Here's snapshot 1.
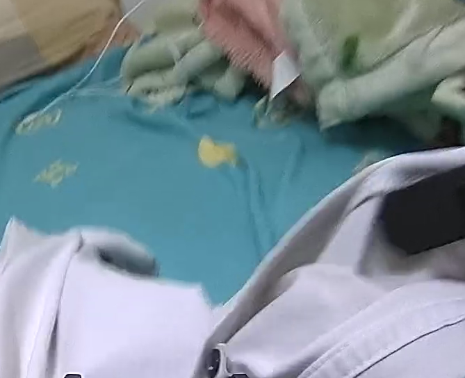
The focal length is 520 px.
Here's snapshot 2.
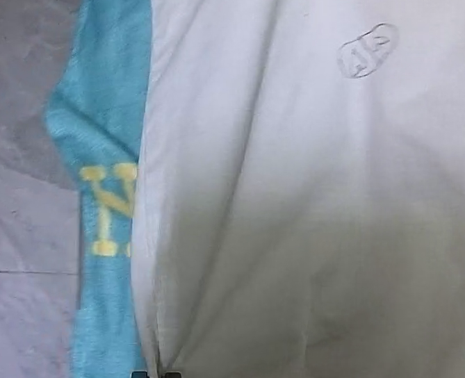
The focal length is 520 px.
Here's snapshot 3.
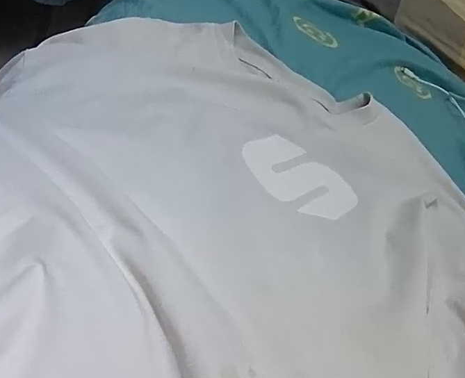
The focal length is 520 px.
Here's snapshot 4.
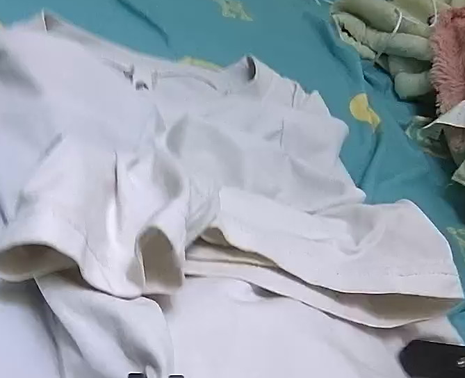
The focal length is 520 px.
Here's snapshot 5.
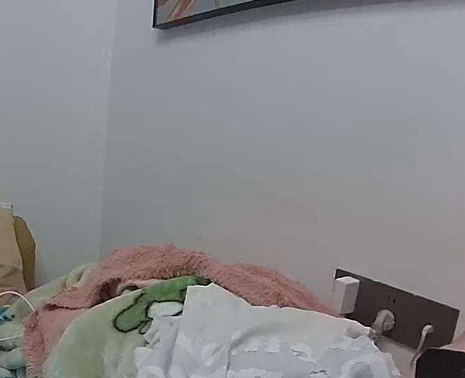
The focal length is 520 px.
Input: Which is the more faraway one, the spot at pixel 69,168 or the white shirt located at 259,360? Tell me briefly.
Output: The spot at pixel 69,168 is farther.
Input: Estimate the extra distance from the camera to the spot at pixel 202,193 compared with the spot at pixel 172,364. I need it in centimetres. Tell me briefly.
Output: It's 74.0 cm deeper.
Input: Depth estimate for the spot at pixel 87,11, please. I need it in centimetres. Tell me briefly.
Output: I'd estimate 155.4 cm.
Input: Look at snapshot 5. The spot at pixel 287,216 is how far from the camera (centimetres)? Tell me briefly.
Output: 103.7 cm.
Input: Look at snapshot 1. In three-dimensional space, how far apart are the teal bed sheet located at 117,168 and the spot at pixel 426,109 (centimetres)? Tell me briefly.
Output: approx 33.3 cm
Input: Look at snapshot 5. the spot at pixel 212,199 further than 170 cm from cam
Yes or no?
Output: no
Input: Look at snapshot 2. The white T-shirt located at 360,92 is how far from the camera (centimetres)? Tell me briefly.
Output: The camera is 17.4 cm from the white T-shirt located at 360,92.
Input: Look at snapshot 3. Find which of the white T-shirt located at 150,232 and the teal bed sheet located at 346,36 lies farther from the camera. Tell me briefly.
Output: That's the teal bed sheet.
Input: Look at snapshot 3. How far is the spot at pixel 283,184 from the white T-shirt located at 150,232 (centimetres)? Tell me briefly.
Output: It comes to 12.6 cm.
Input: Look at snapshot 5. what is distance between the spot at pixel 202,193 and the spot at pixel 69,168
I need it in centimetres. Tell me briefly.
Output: About 55.6 cm, straight-line.
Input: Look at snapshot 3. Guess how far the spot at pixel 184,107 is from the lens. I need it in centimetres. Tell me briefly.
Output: Somewhere near 39.9 cm.
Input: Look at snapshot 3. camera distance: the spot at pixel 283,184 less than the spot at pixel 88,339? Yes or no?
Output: no
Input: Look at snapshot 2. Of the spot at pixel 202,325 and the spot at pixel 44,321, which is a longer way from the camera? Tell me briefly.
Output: The spot at pixel 44,321.
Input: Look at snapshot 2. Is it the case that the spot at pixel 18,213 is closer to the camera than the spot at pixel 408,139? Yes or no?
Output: no
